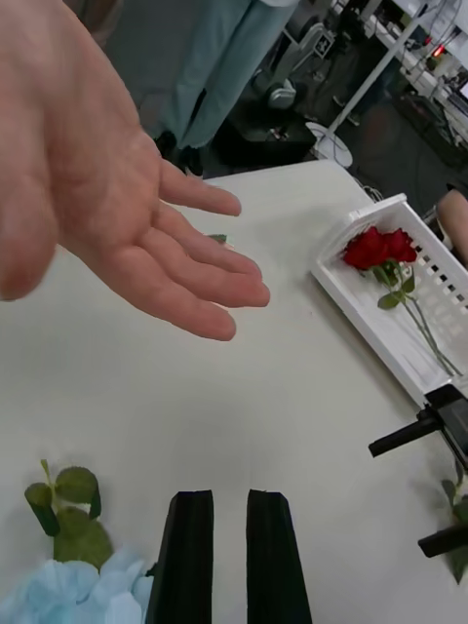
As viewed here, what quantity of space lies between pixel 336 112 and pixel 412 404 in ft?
9.139

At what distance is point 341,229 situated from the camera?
1.998 ft

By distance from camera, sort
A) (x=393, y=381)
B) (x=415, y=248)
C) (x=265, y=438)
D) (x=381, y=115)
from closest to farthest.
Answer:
(x=265, y=438)
(x=393, y=381)
(x=415, y=248)
(x=381, y=115)

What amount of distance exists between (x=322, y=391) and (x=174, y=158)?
1.608 meters

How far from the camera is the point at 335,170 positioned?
37.02 inches

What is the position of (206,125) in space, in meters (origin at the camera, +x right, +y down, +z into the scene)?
(-0.117, -0.852, 1.732)

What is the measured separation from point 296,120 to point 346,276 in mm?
1987

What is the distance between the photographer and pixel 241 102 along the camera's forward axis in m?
2.103

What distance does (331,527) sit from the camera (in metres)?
0.436

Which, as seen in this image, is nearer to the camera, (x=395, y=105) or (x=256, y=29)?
(x=256, y=29)

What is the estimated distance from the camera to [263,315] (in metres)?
0.562

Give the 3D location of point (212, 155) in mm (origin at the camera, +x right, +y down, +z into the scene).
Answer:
(-104, -819, 1990)

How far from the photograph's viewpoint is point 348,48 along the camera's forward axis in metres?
1.888

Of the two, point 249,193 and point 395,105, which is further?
point 395,105

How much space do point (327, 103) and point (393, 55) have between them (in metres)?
0.561

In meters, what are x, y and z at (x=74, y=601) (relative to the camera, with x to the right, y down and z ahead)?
(-0.118, 0.217, 0.283)

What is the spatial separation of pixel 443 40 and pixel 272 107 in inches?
45.69

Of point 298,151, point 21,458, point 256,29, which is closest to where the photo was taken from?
point 21,458

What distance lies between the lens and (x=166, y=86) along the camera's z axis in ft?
6.863

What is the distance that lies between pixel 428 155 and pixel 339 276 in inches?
151.10

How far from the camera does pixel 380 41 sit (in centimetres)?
243.9

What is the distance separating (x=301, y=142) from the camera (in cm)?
225.2

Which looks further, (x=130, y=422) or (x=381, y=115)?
(x=381, y=115)
